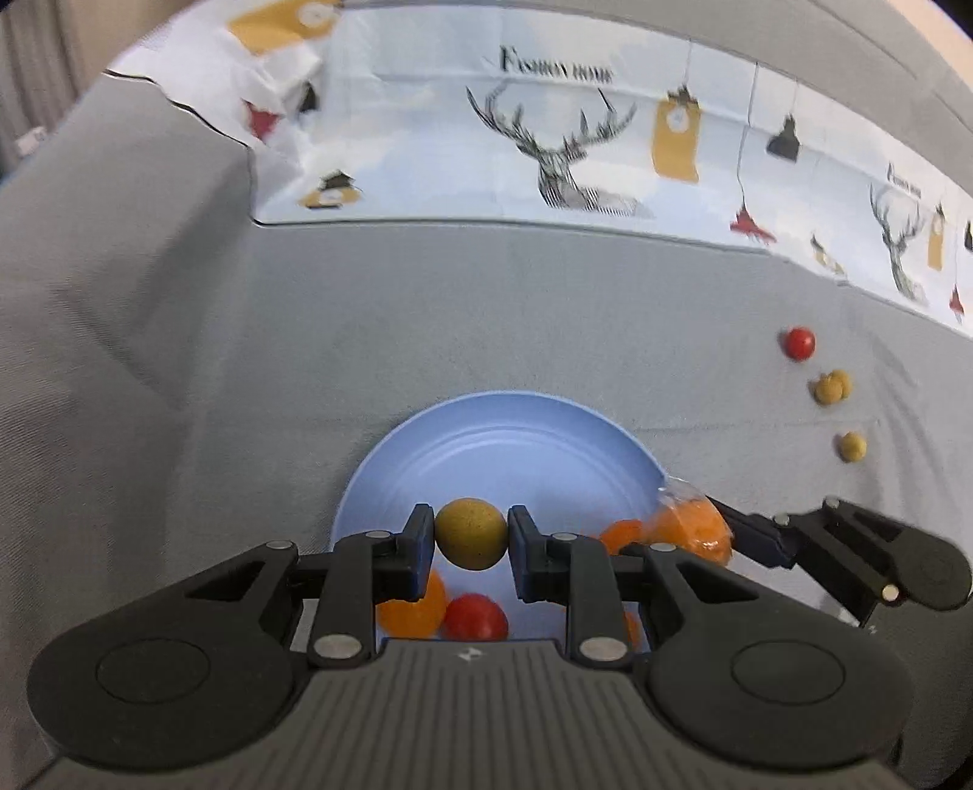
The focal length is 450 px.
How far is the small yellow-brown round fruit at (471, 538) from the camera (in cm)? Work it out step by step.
Real size ≈ 2.2 cm
Opposite edges: (471, 498), (471, 570)
Size in pixels = 570 - 498 = 72 px
Distance from the camera = focal length × real size / size in pixels = 450 × 2.2 / 72 = 13.8 cm
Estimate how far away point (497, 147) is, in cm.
43.5
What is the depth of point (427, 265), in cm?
34.5
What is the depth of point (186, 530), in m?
0.216
